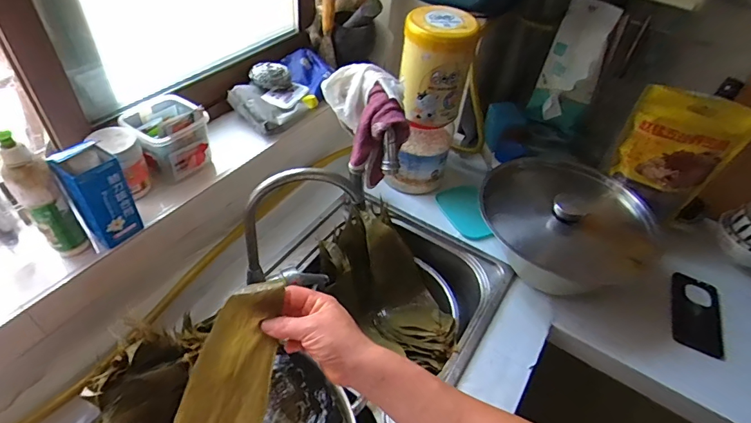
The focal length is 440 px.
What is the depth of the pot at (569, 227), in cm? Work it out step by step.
Opposite edges: (487, 226), (657, 226)
True size ≈ 32.3 cm
Size in the image = 657 - 487 = 170 px
Depth = focal length × true size / size in the image = 440 × 32.3 / 170 = 83.6 cm
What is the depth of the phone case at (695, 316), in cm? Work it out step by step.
Opposite edges: (673, 273), (723, 359)
True size ≈ 18.3 cm
Size in the image = √((723 - 673)² + (359 - 273)²) = 99 px
Depth = focal length × true size / size in the image = 440 × 18.3 / 99 = 81.3 cm
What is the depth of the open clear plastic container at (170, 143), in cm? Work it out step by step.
Opposite edges: (148, 99), (201, 168)
True size ≈ 13.6 cm
Size in the image = √((201 - 148)² + (168 - 99)²) = 87 px
Depth = focal length × true size / size in the image = 440 × 13.6 / 87 = 68.8 cm
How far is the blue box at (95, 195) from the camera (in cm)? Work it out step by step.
Opposite edges: (73, 145), (127, 239)
True size ≈ 13.9 cm
Size in the image = √((127 - 73)² + (239 - 145)²) = 108 px
Depth = focal length × true size / size in the image = 440 × 13.9 / 108 = 56.6 cm
